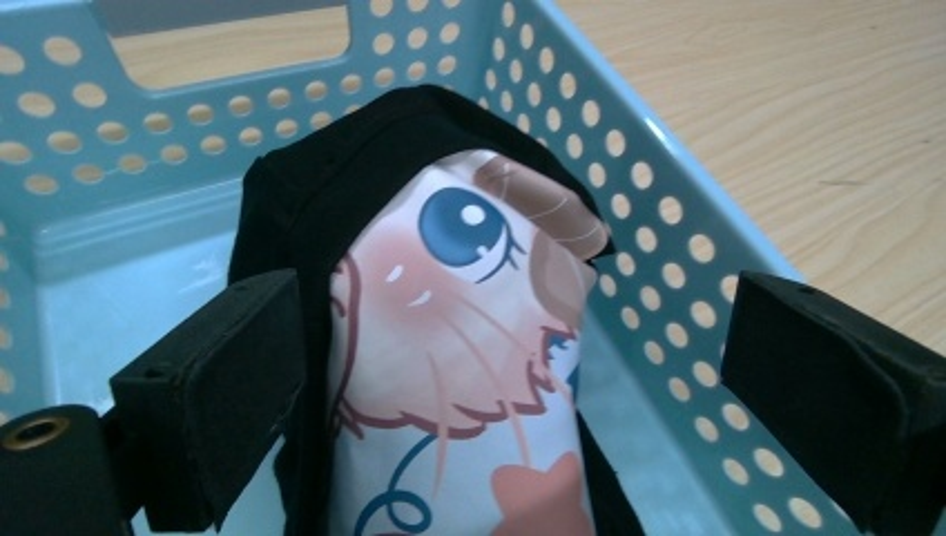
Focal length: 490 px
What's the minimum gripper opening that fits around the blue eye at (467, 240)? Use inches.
0.9 inches
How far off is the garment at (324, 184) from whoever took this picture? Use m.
0.114 metres
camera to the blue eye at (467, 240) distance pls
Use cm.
11.0 centimetres
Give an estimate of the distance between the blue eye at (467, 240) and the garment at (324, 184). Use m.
0.036 metres
